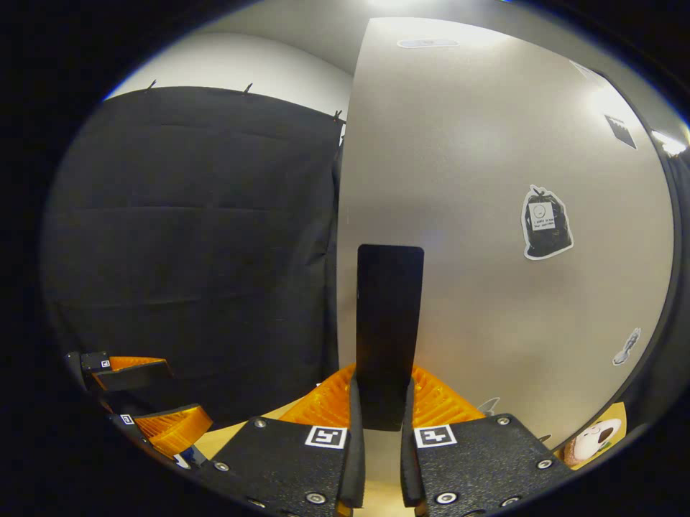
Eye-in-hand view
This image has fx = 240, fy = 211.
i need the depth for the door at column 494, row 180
0.115 metres
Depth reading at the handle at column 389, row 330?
0.111 metres
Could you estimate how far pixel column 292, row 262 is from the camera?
0.761 metres
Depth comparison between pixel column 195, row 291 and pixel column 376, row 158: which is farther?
Pixel column 195, row 291
